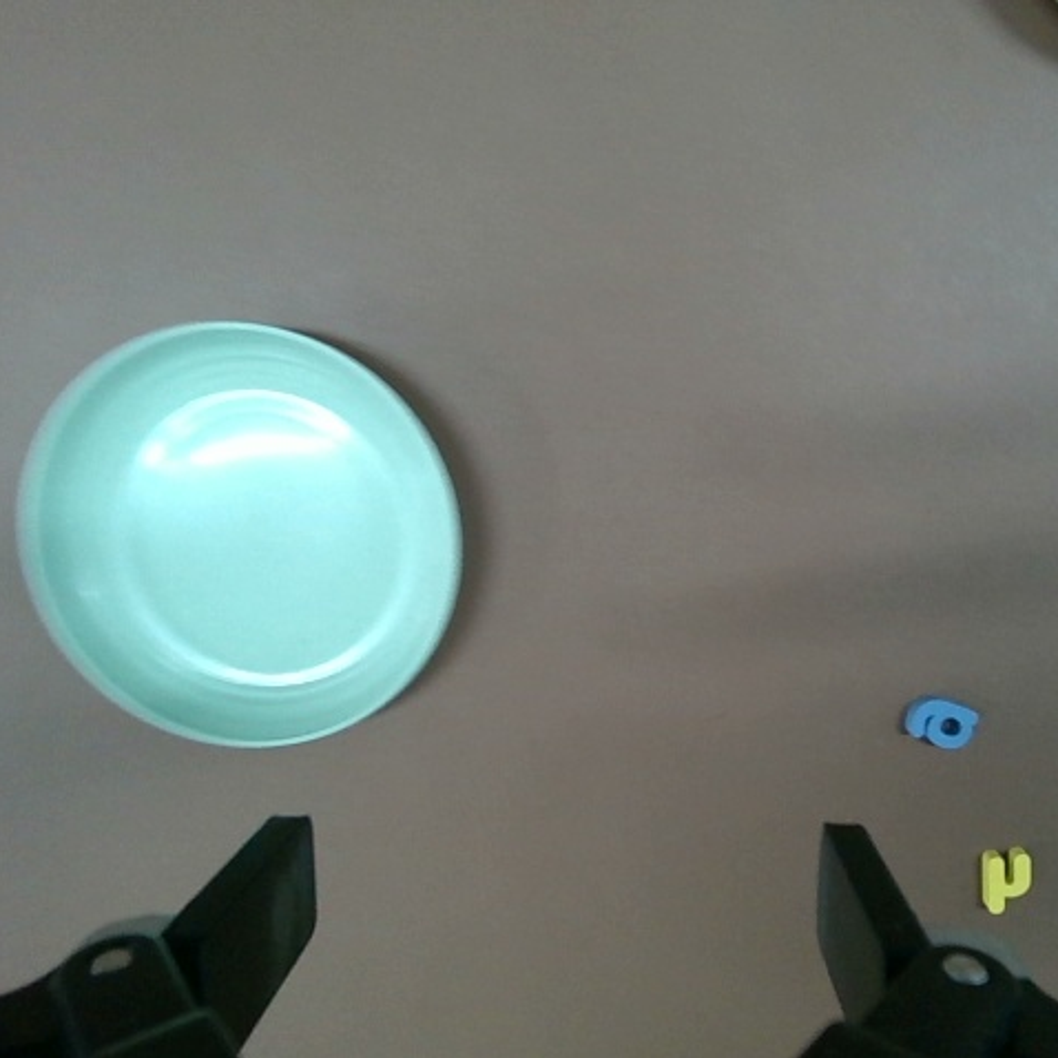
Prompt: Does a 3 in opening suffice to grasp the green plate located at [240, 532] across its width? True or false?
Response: false

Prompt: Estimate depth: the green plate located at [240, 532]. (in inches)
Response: 16.3 in from the camera.

